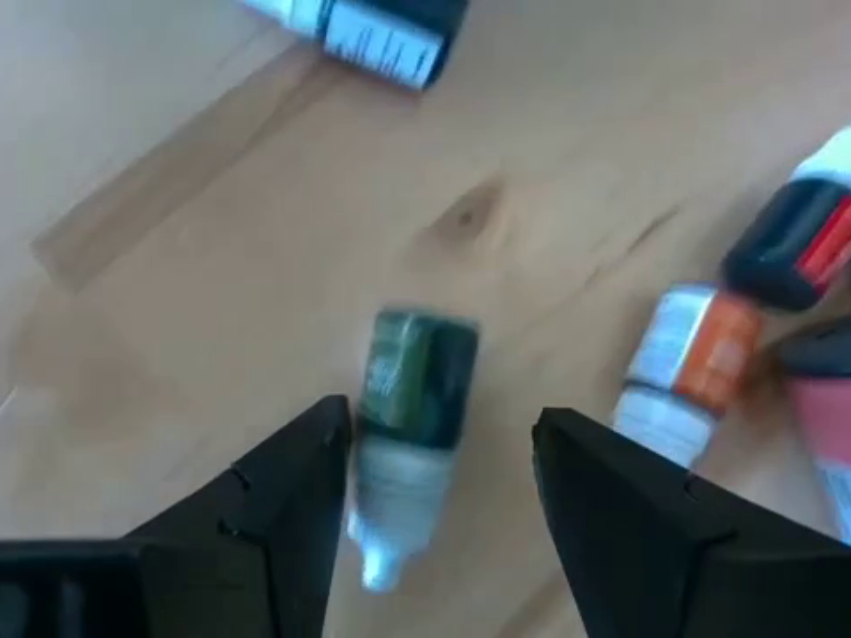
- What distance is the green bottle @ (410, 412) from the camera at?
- Looks like 0.098 m.
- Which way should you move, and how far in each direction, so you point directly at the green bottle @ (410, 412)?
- That's 0.007 m left and 0.008 m up.
